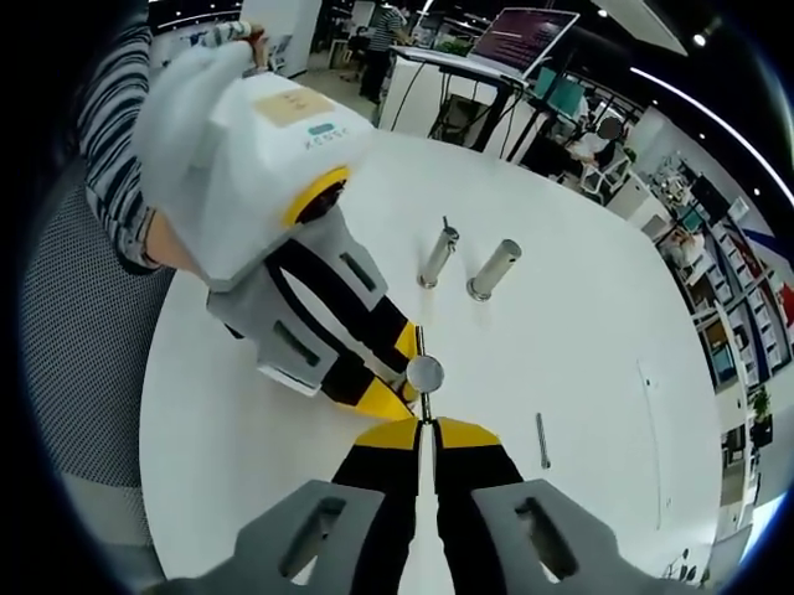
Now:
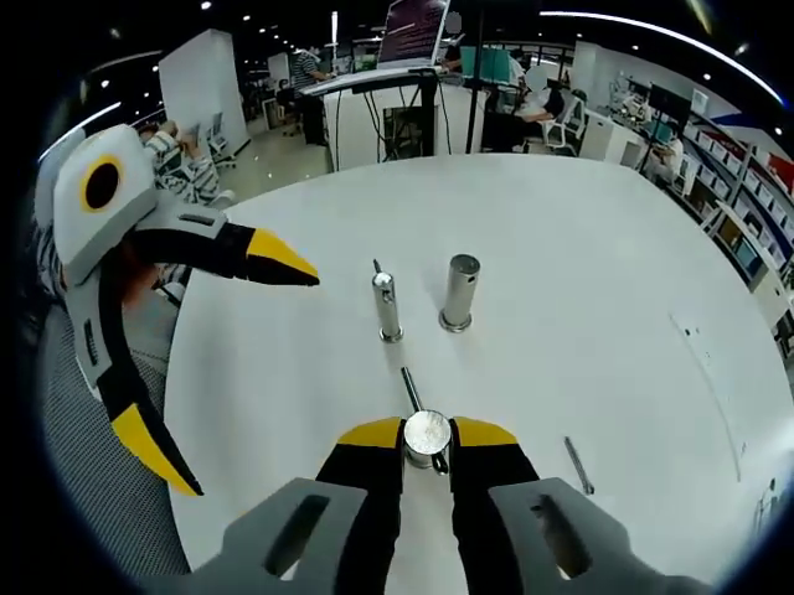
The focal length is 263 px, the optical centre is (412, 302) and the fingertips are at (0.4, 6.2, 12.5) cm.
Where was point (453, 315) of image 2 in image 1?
[480, 285]
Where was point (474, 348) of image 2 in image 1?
[487, 320]
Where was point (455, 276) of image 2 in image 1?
[500, 254]
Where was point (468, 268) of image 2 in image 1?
[513, 252]
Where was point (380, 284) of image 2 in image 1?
[450, 234]
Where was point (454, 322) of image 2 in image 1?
[478, 291]
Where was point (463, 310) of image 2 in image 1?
[489, 285]
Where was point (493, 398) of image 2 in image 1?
[491, 362]
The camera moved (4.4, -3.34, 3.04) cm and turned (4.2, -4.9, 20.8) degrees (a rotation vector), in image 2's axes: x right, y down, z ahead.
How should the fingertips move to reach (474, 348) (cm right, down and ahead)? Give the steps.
In image 1: (487, 320)
Lens distortion: small
With the camera's turn undone = (487, 320) rotated by (-4.2, 4.9, -20.8) degrees = (517, 307)
Shift in x = 517 - 474 = 43 px
Pixels from centre = 517 - 412 = 105 px
Depth = (focal length * move right - pixels from centre * move ahead) / shift = (263 * 4.4 - 105 * 3.04) / 43 = (1157.2 - 319.2) / 43 = 838 / 43 = 19.5 cm
Right of the camera ≈ 4.8 cm
Down from the camera ≈ 3.5 cm
Offset = (right, down, depth) - fingertips = (4.8, 3.5, 19.5) - (0.4, 6.2, 12.5) = (4.4, -2.7, 7.0) cm
If I closed now, would that point be between the fingertips? no
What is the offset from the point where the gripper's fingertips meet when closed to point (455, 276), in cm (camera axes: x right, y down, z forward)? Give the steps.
In image 1: (500, 254)
Lens distortion: too large to triangulate
Estimated depth ≈ 16.6 cm
Right of the camera = (x - centre x) * depth / focal length = (455 - 412) * 16.6 / 263 = 2.7 cm
Down from the camera = (y - centre y) * depth / focal length = (276 - 302) * 16.6 / 263 = -1.6 cm
Offset = (right, down, depth) - fingertips = (2.7, -1.6, 16.6) - (0.4, 6.2, 12.5) = (2.3, -7.8, 4.1) cm
If I closed now, would that point be between the fingertips? no
